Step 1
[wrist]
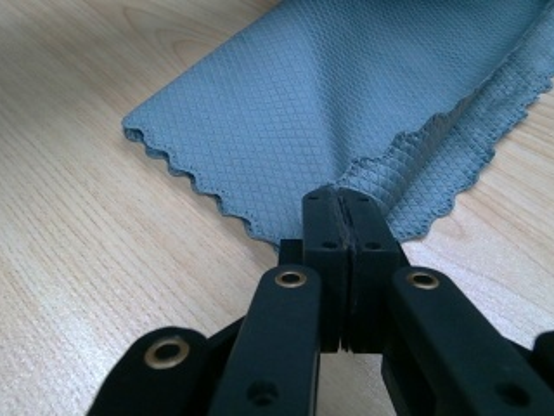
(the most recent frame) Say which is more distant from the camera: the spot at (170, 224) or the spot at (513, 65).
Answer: The spot at (513, 65)
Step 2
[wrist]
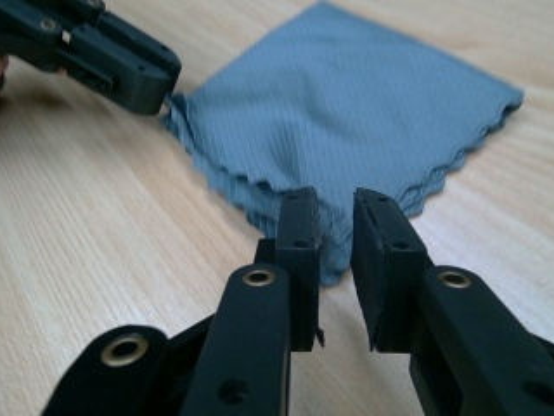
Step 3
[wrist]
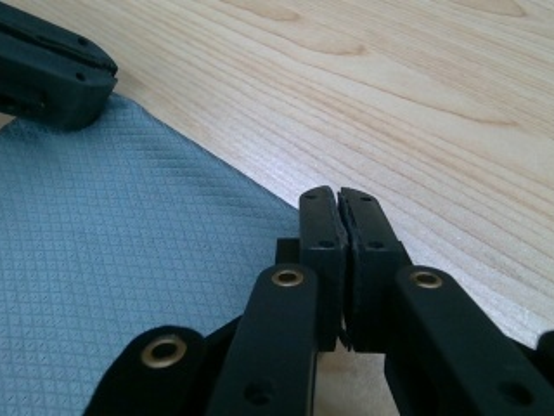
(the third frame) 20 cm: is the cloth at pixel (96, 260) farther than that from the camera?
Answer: No
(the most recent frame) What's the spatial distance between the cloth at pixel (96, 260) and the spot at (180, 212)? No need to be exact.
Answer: 3 cm
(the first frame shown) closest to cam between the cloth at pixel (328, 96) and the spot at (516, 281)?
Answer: The spot at (516, 281)
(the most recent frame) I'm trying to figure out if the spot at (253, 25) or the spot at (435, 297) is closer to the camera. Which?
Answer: The spot at (435, 297)
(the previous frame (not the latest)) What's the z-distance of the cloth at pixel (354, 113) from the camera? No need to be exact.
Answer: 16 cm
